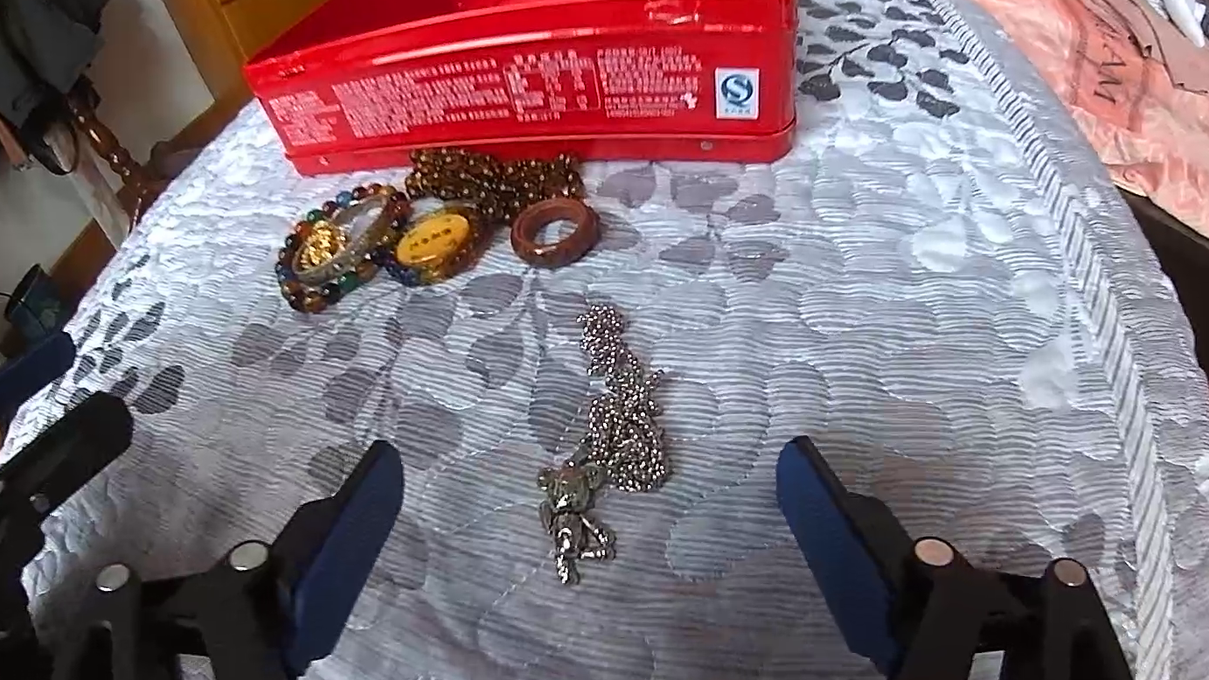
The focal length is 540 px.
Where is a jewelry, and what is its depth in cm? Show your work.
Pixel: (573, 248)
Opposite edges: (511, 232), (598, 232)
Apparent size = 598 − 511 = 87 px
Actual size ≈ 3.0 cm
Depth = focal length × actual size ÷ apparent size = 540 × 3.0 ÷ 87 = 18.6 cm
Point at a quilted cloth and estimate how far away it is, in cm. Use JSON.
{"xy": [937, 291], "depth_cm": 14.2}
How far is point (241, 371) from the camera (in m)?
0.170
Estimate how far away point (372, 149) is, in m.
0.225
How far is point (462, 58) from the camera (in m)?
0.182
